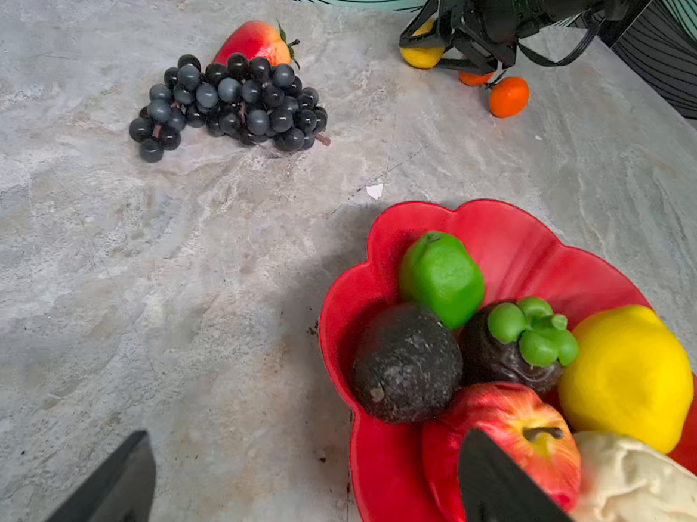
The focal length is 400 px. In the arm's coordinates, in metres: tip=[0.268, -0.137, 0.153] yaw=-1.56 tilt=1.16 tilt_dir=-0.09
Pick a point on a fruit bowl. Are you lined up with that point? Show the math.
Fruit bowl: at (386, 466)
Spot straight below the gripper: (239, 512)
Offset right in the image ≈ 0.070 m
Offset up in the image ≈ 0.015 m
Image right, in the arm's axes = (cos(yaw), sin(yaw)) = (cos(-1.56), sin(-1.56)) = (0.011, -1.000)
Image up, in the arm's axes = (-sin(yaw), cos(yaw)) = (1.000, 0.011)
Move = offset right × image right + offset up × image up = 0.070 × (0.011, -1.000) + 0.015 × (1.000, 0.011) = (0.016, -0.070) m
Target = tip + move = (0.268, -0.137) + (0.016, -0.070) = (0.284, -0.207) m
Distance to move = √(0.016² + (-0.070)²) = 0.072 m
Lined up (within 0.02 m)? 0.072 ≥ 0.02, so no
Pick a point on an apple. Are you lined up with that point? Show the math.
Apple: at (516, 418)
Spot straight below the gripper: (239, 512)
Offset right in the image ≈ 0.126 m
Offset up in the image ≈ 0.031 m
Image right, in the arm's axes = (cos(yaw), sin(yaw)) = (cos(-1.56), sin(-1.56)) = (0.011, -1.000)
Image up, in the arm's axes = (-sin(yaw), cos(yaw)) = (1.000, 0.011)
Move = offset right × image right + offset up × image up = 0.126 × (0.011, -1.000) + 0.031 × (1.000, 0.011) = (0.032, -0.126) m
Target = tip + move = (0.268, -0.137) + (0.032, -0.126) = (0.300, -0.263) m
Distance to move = √(0.032² + (-0.126)²) = 0.130 m
Lined up (within 0.02 m)? 0.130 ≥ 0.02, so no
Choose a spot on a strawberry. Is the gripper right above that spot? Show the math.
Strawberry: at (256, 40)
Spot straight below the gripper: (239, 512)
Offset right in the image ≈ -0.019 m, after correcting for the viewing angle (in raw pixels, the point is right of the landing spot)
Offset up in the image ≈ 0.331 m
Image right, in the arm's axes = (cos(yaw), sin(yaw)) = (cos(-1.56), sin(-1.56)) = (0.011, -1.000)
Image up, in the arm's axes = (-sin(yaw), cos(yaw)) = (1.000, 0.011)
Move = offset right × image right + offset up × image up = -0.019 × (0.011, -1.000) + 0.331 × (1.000, 0.011) = (0.331, 0.023) m
Target = tip + move = (0.268, -0.137) + (0.331, 0.023) = (0.599, -0.114) m
Distance to move = √(0.331² + 0.023²) = 0.332 m
Lined up (within 0.02 m)? 0.332 ≥ 0.02, so no
